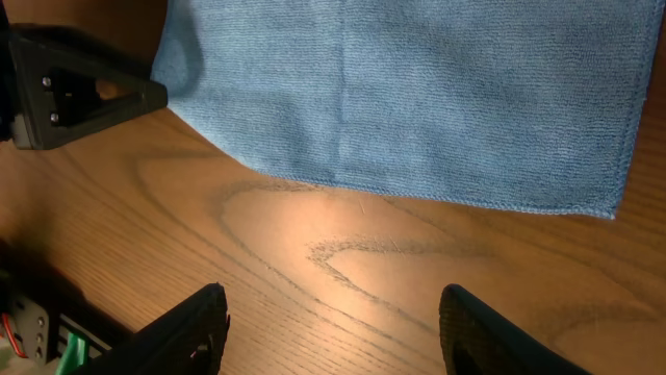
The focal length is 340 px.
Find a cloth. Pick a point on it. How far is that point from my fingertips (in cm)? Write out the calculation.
Where the fingertips would meet: at (329, 310), depth ≈ 9.5 cm
Cloth: at (454, 100), depth ≈ 19.0 cm
Forward = object depth - fingertip depth = 19.0 - 9.5 = 9.5 cm
Right of the fingertips ≈ 7.0 cm
Down from the fingertips ≈ -8.3 cm
Distance = √(forward² + right² + down²) = √(9.5² + 7.0² + (-8.3)²) = 14.4 cm
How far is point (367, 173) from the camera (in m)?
0.215
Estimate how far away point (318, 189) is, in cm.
23.1
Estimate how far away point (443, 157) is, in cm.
19.7
